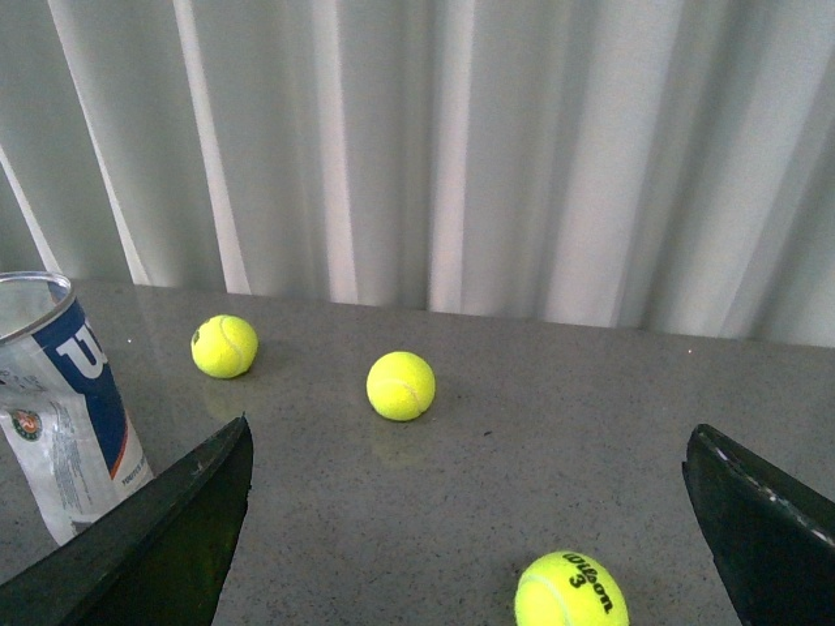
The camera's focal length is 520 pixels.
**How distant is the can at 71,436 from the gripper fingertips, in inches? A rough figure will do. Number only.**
12

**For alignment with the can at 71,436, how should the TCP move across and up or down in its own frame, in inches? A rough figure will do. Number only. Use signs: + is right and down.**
(-8, 6)

